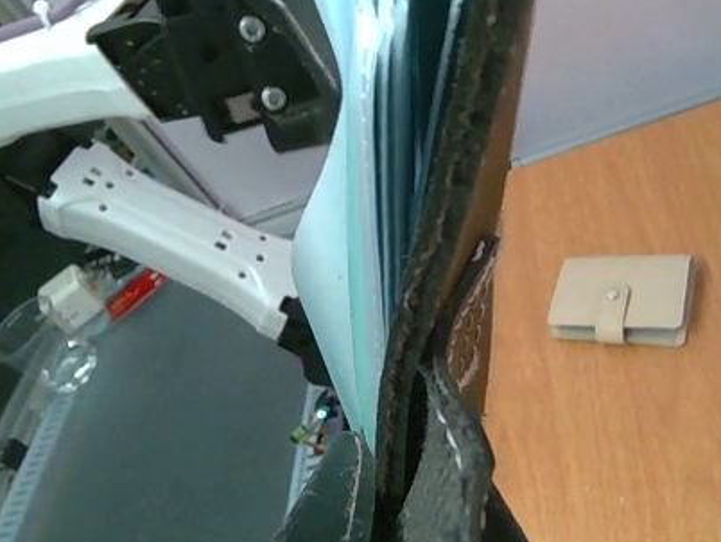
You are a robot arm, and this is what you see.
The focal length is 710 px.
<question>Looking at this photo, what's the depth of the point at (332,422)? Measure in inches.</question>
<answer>~24.1 inches.</answer>
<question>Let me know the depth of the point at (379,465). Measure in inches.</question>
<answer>~3.2 inches.</answer>
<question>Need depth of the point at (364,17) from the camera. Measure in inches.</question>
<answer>~2.8 inches.</answer>
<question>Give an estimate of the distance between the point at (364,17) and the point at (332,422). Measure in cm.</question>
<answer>~56.5 centimeters.</answer>
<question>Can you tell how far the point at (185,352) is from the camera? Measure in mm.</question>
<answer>~807 millimeters.</answer>
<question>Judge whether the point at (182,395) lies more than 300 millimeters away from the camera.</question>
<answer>Yes.</answer>
